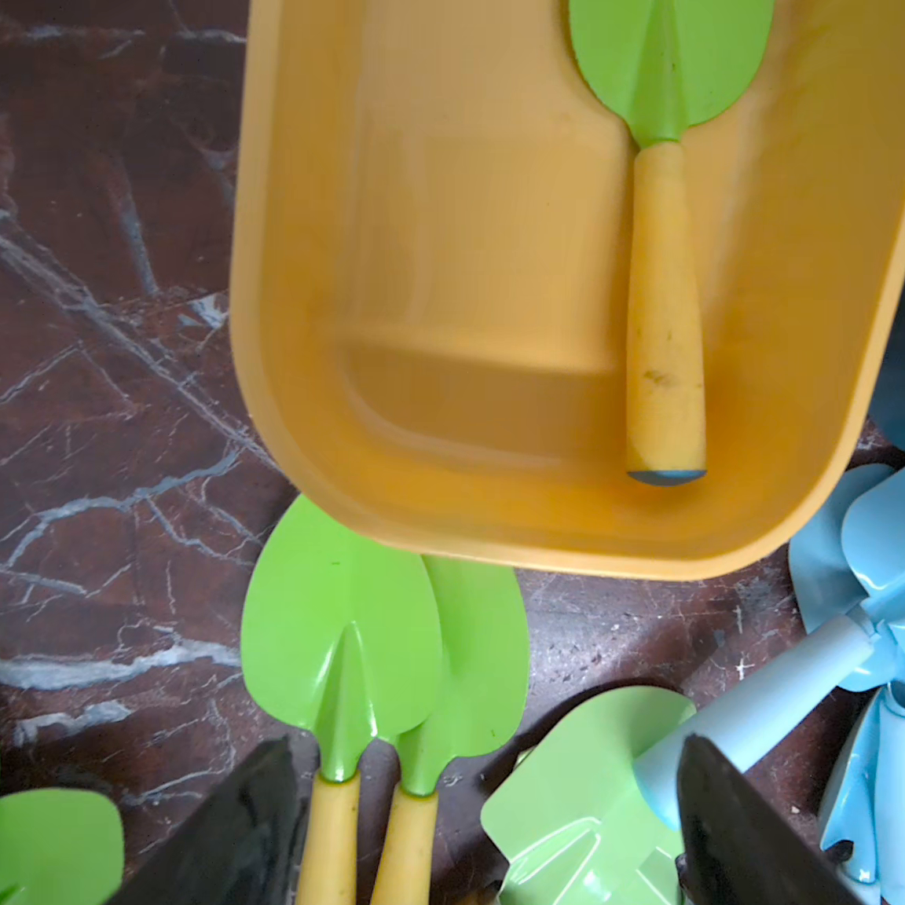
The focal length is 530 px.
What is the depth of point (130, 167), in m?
0.159
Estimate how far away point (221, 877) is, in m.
0.071
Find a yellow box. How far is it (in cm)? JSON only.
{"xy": [255, 324], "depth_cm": 11.2}
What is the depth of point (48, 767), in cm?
18.6
